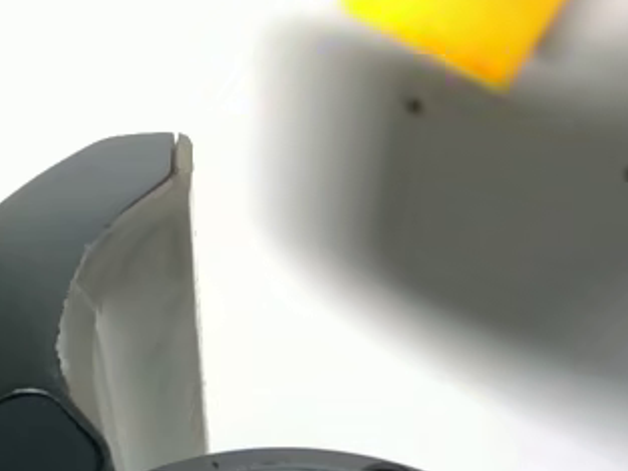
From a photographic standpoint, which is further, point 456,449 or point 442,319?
point 456,449

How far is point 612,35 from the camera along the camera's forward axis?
200 millimetres

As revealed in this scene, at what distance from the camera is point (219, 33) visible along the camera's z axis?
0.230m

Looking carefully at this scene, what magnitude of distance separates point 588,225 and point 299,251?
0.085 metres

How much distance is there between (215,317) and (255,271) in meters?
0.028

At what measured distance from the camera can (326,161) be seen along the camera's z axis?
24.0 cm

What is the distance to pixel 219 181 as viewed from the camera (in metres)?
0.255

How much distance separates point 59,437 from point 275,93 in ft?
0.582

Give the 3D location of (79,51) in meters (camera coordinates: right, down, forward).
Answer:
(-0.077, -0.061, 0.247)

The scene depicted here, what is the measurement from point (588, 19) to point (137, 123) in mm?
135

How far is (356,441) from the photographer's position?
11.47 inches

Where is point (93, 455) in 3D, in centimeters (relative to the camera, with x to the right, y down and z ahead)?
(-1.9, 1.9, 6.6)

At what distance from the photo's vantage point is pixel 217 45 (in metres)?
0.231

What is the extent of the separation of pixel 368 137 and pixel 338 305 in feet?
0.201

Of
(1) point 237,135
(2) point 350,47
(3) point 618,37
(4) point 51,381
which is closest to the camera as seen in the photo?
(4) point 51,381

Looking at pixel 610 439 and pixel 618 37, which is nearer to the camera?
pixel 618 37

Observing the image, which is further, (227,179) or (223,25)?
(227,179)

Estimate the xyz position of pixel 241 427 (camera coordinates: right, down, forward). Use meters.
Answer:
(-0.029, 0.075, 0.306)

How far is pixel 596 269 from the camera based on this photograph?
0.232 m

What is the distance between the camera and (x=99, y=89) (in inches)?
9.89

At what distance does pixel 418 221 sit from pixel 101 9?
11.7cm

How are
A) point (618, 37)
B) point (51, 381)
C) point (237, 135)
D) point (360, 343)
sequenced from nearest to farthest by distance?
point (51, 381), point (618, 37), point (237, 135), point (360, 343)

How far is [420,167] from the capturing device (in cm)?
23.2
